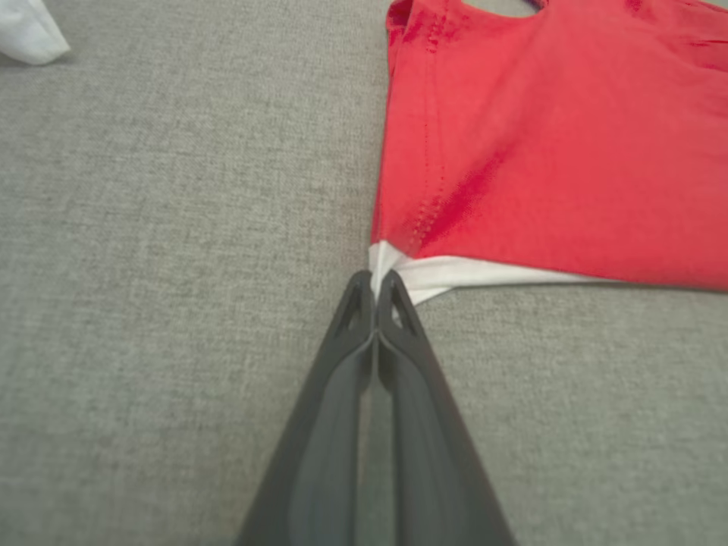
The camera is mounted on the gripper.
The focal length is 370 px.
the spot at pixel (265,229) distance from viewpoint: 105 mm
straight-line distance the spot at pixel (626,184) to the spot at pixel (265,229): 135 mm
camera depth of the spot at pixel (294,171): 116 mm
